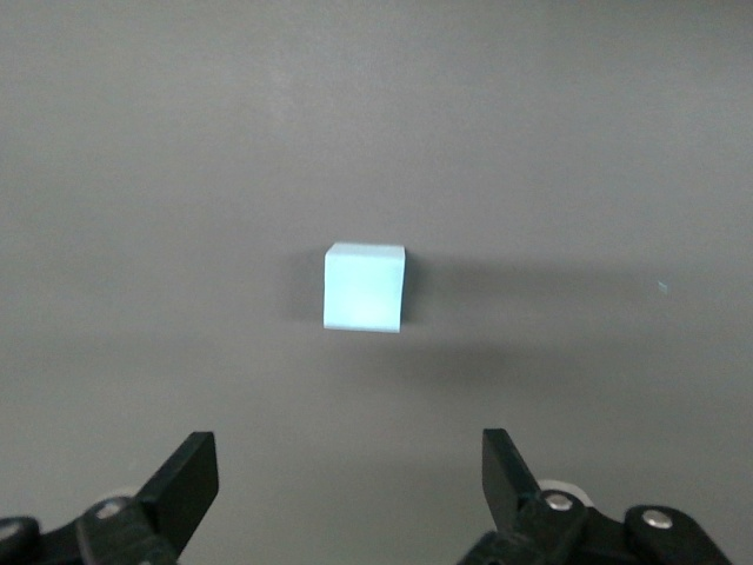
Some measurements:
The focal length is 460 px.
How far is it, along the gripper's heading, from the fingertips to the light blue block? 0.185 m
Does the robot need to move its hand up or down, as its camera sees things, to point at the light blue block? up
